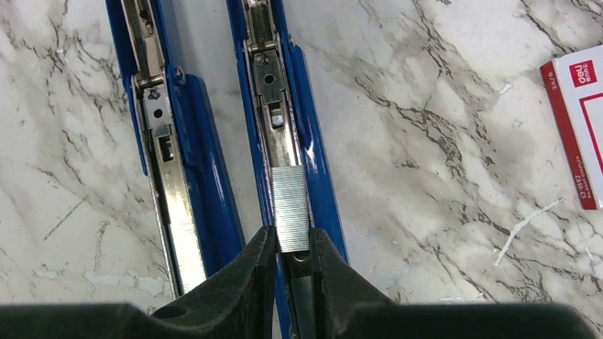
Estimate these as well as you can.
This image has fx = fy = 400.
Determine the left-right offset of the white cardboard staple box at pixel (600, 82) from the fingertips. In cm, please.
13.1 cm to the right
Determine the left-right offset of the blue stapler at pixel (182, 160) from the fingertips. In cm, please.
4.7 cm to the left
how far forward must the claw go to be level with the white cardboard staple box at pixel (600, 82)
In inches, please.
2.4 in
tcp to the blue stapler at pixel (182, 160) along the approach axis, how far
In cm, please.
3.1 cm
